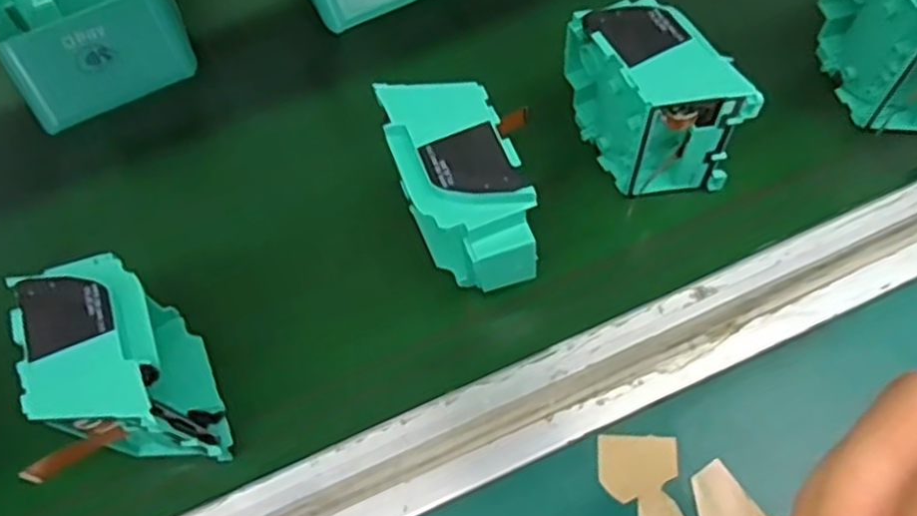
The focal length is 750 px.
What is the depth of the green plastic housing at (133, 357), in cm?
28.0
